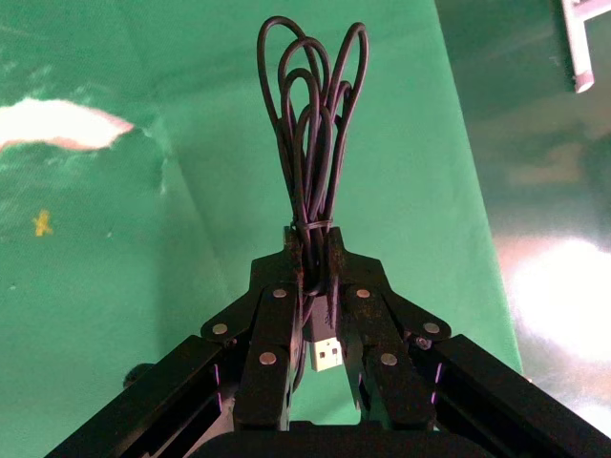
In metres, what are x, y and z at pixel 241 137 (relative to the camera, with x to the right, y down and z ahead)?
(-0.047, -0.066, 0.300)

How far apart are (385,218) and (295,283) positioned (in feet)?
0.799

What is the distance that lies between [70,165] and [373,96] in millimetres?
231

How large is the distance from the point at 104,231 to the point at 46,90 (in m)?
0.094

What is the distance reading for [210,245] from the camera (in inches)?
11.67

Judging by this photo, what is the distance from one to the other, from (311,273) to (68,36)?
22.9 cm

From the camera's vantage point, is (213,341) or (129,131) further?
(129,131)

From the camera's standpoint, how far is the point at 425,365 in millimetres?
99

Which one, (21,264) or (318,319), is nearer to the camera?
(318,319)

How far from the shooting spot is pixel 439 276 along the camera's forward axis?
37.9 centimetres

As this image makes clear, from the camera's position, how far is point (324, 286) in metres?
0.148

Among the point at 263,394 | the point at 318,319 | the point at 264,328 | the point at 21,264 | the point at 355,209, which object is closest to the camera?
the point at 263,394

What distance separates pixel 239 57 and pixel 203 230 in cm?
12.6

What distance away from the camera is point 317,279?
14.8 cm

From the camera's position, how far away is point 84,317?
26.7 centimetres

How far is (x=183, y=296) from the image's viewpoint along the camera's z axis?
0.291 m

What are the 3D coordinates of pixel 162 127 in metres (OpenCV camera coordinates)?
(-0.097, -0.069, 0.278)

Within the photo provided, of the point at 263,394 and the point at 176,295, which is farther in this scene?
the point at 176,295

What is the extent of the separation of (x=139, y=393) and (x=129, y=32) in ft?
0.854

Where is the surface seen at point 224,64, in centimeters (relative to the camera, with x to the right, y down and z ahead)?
(-5.7, -11.6, 29.2)

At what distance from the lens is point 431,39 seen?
359mm

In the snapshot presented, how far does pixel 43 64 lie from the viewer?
248 mm

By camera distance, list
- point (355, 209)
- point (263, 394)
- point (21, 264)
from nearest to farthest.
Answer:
point (263, 394)
point (21, 264)
point (355, 209)
